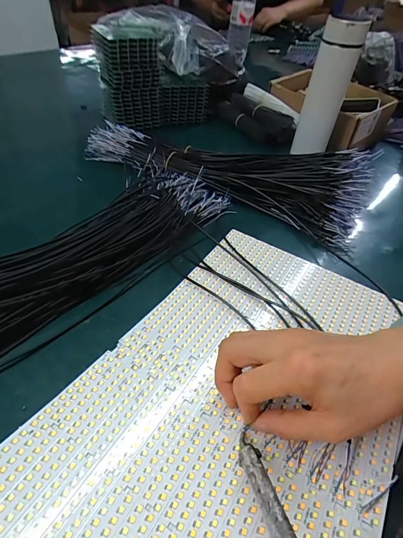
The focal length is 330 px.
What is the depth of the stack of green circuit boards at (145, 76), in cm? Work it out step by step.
Edges: (103, 84), (208, 84)
Actual span ≈ 21.3 cm
Span in pixels = 208 − 103 = 105 px
Distance from the camera = focal length × actual span ÷ span in pixels = 330 × 21.3 ÷ 105 = 66.9 cm
